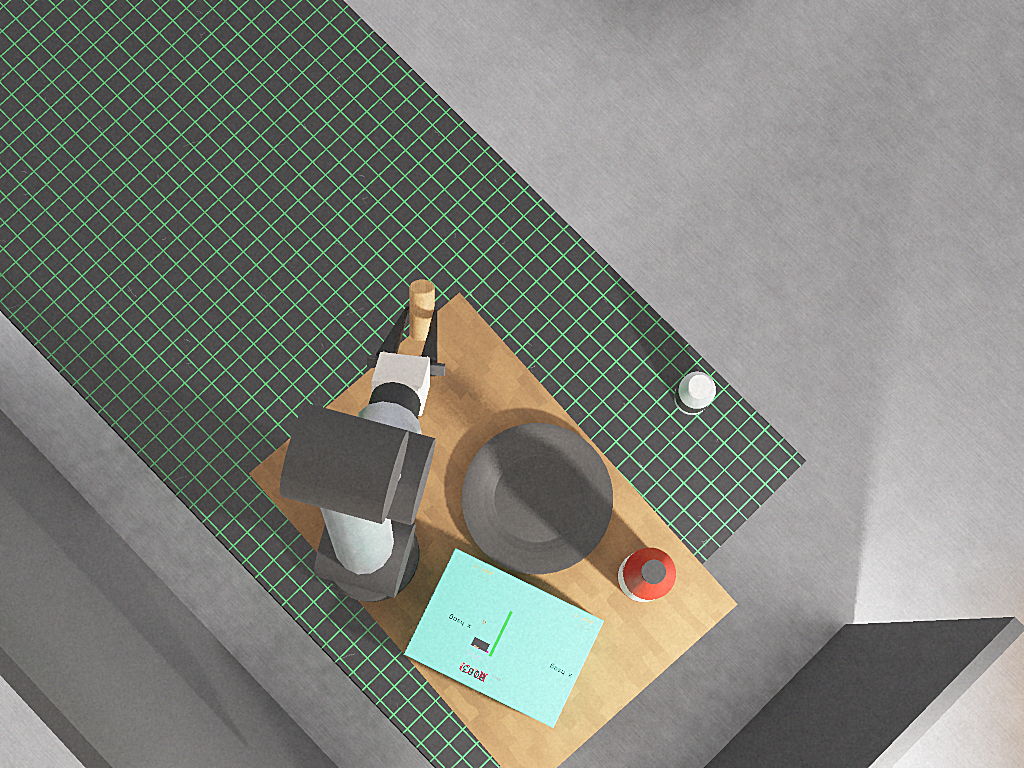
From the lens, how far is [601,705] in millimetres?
2316

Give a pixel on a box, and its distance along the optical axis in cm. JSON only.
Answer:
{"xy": [504, 637], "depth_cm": 226.5}

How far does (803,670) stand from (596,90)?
1174 mm

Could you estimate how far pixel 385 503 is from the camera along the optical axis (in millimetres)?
1731

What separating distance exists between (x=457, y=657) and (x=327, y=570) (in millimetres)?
211

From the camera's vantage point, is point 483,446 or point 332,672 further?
point 332,672

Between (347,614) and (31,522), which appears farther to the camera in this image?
(31,522)

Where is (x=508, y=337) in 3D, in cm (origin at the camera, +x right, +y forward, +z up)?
(-0.5, 238.9, 6.4)

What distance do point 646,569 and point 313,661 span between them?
1.228 meters

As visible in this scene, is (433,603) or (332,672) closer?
(433,603)

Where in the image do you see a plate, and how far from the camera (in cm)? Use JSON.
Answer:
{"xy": [537, 498], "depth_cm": 235.2}

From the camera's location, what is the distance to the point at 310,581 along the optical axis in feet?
7.674

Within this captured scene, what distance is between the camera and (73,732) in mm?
1799

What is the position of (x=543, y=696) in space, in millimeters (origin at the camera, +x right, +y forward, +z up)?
(41, 2254, -406)

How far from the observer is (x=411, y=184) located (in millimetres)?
2420

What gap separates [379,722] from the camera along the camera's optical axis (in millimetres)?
3204

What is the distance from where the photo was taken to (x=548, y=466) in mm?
2358

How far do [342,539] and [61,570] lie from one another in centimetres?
65.8

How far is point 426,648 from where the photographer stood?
89.08 inches
